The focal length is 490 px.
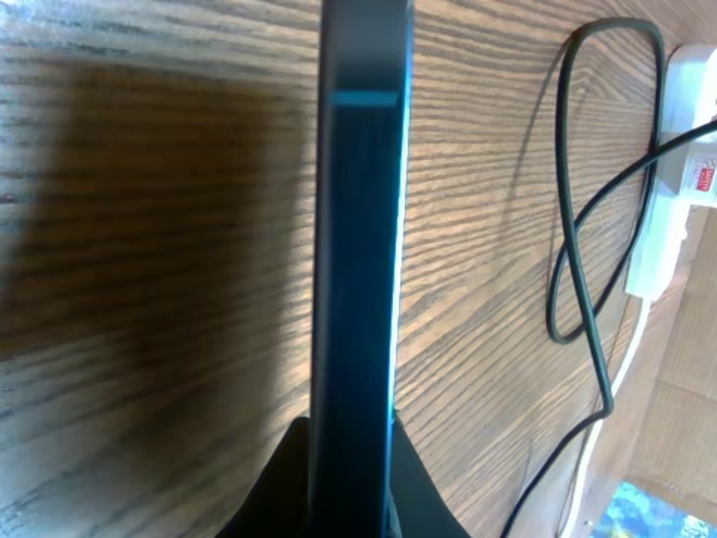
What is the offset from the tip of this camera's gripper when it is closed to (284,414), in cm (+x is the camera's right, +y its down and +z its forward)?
(-1.5, 1.0, 4.9)

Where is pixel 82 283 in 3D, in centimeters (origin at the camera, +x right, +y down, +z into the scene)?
(-5.3, 0.3, 8.9)

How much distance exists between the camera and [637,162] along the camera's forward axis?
33.4cm

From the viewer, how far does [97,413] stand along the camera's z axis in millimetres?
98

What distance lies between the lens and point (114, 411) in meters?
0.101

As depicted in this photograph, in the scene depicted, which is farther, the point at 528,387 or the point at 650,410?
the point at 650,410

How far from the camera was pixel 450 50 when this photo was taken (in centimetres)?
15.8

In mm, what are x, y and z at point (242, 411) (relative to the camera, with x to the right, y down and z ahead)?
(-32, 39, 130)

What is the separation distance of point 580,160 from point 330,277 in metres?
0.260

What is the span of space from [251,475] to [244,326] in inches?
1.94

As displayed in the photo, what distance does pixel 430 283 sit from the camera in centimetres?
18.8

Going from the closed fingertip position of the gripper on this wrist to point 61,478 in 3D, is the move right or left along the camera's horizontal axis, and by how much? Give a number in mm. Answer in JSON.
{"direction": "left", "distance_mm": 54}

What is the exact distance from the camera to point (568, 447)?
1.529 feet

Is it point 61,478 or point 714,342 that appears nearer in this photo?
point 61,478

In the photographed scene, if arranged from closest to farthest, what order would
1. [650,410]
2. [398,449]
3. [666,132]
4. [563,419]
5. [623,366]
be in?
[398,449] → [666,132] → [563,419] → [623,366] → [650,410]

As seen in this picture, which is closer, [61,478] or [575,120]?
[61,478]

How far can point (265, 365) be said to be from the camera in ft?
0.433

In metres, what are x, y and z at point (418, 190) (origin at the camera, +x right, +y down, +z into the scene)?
(0.020, -0.026, 0.165)

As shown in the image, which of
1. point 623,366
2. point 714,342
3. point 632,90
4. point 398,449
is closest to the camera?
point 398,449

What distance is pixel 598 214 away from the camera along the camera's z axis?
1.080 feet

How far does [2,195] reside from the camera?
2.97 inches

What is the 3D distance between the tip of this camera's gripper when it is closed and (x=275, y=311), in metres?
0.044

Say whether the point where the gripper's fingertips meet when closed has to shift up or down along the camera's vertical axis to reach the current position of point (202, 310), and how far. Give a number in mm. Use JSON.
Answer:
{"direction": "up", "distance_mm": 24}

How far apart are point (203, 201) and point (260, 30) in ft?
0.128

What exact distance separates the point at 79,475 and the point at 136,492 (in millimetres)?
16

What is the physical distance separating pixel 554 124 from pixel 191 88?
0.178 m

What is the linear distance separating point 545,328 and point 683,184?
0.168 m
